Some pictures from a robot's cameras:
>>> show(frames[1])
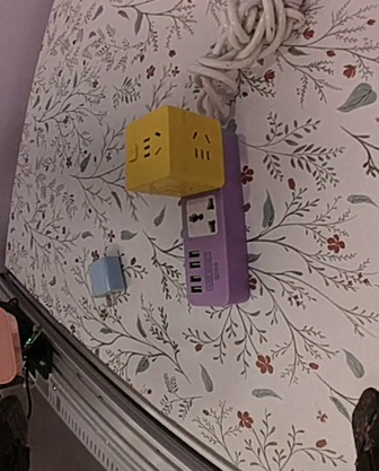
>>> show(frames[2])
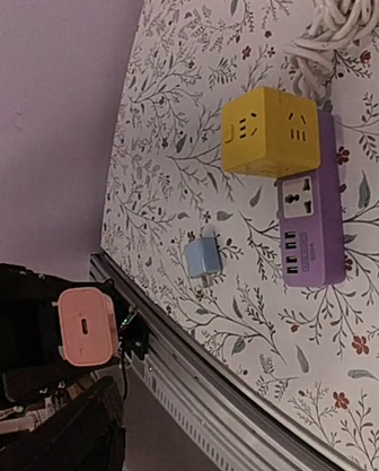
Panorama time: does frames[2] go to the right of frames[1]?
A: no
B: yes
A
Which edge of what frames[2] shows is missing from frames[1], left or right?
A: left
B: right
A
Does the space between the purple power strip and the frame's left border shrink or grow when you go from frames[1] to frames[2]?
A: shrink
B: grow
B
